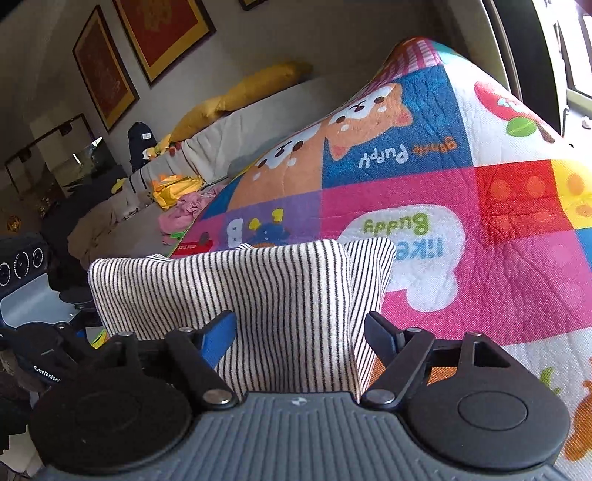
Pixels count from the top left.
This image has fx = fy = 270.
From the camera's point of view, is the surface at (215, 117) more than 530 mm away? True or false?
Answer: True
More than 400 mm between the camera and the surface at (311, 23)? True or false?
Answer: True
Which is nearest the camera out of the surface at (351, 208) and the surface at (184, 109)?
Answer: The surface at (351, 208)
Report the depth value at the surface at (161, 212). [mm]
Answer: Approx. 1260 mm
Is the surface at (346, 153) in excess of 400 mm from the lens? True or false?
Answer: False
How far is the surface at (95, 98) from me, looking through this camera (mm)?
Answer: Approx. 1611 mm
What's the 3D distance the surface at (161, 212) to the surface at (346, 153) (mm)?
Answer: Approx. 1186 mm
